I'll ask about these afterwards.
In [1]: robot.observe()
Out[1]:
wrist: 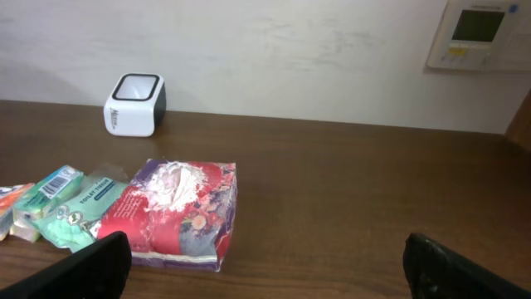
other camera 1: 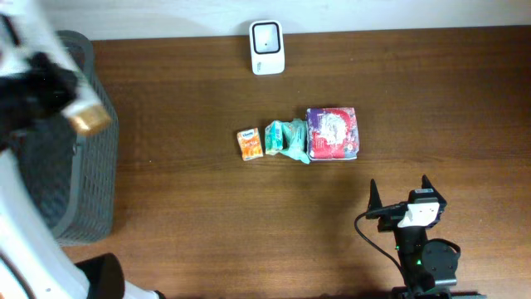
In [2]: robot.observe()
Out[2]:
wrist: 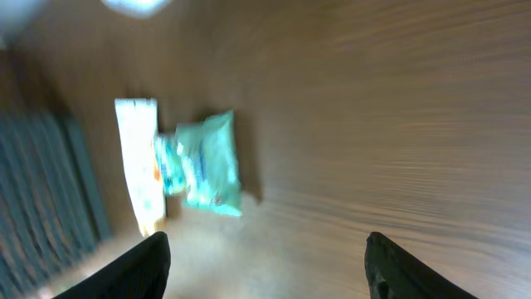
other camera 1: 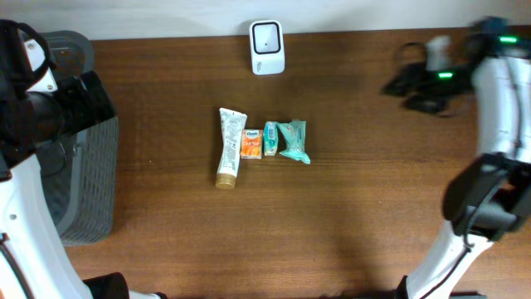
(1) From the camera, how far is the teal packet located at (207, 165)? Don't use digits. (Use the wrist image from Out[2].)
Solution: Thirteen inches
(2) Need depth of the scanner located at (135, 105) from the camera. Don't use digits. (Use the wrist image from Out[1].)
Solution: Nineteen inches
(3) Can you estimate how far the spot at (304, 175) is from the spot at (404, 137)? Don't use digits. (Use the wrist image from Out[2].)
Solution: Four inches
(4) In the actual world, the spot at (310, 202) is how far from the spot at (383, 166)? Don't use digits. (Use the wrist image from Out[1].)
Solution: Seven inches
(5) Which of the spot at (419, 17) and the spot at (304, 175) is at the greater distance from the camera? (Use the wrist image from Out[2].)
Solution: The spot at (304, 175)
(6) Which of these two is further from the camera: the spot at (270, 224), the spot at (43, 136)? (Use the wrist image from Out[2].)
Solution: The spot at (43, 136)
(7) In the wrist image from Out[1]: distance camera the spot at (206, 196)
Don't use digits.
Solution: Eleven inches
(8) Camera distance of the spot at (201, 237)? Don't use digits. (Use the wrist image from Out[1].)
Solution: Ten inches
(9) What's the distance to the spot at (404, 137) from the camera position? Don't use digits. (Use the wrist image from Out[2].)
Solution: Nine inches
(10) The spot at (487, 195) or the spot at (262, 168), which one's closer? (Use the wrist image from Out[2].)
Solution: The spot at (487, 195)
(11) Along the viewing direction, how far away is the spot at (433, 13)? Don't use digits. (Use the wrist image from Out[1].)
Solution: Twenty inches
